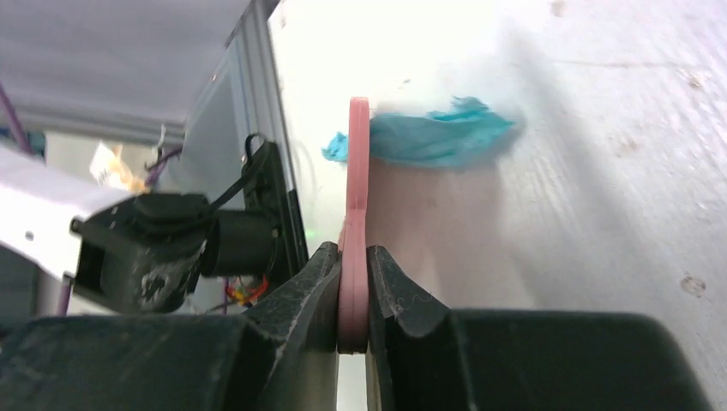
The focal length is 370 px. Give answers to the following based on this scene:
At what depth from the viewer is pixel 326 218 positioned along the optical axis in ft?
1.027

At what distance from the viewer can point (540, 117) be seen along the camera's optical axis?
0.185 meters

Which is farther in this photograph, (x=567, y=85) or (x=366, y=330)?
(x=567, y=85)

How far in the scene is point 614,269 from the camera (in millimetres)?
157

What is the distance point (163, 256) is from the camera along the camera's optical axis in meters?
0.260

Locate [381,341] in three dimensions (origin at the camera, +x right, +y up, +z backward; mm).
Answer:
(4, -26, -70)

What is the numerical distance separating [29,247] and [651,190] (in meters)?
0.376

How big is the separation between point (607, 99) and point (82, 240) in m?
0.323

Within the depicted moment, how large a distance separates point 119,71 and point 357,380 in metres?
0.501

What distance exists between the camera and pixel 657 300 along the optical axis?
14.5cm

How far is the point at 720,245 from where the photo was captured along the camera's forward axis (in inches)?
5.23

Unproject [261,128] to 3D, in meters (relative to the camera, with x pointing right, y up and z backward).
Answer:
(-0.109, 0.084, -0.406)

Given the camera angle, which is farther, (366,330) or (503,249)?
(503,249)

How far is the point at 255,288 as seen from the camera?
357 millimetres

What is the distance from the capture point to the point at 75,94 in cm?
51.5

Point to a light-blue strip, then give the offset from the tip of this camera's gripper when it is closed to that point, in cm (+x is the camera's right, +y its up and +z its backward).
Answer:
(438, 141), offset (4.8, 5.5, -6.8)

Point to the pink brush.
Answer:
[357, 170]

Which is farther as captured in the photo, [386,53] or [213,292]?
[213,292]

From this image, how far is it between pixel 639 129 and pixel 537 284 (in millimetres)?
81
